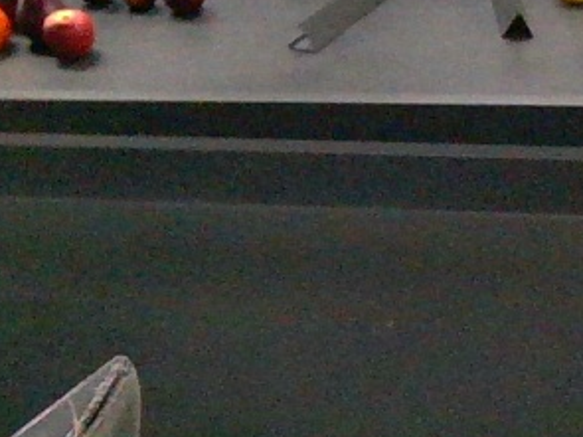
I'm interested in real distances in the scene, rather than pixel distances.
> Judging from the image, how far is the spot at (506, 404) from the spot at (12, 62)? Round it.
Just about 38 in.
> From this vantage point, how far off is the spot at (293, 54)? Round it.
Its depth is about 47 in.
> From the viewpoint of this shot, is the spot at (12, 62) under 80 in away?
Yes
